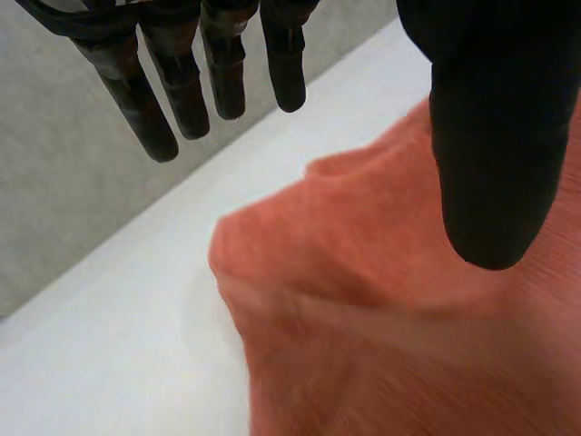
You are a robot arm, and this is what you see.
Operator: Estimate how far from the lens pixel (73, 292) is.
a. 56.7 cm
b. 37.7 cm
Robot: a. 56.7 cm
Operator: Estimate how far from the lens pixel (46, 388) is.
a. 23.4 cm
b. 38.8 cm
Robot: b. 38.8 cm
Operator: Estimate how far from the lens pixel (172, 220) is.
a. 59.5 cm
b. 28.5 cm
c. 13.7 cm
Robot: a. 59.5 cm
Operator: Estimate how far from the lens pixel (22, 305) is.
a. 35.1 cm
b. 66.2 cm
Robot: b. 66.2 cm
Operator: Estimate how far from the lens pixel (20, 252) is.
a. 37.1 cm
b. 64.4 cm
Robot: b. 64.4 cm
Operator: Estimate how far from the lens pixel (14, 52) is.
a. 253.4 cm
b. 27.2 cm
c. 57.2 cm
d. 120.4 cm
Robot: c. 57.2 cm
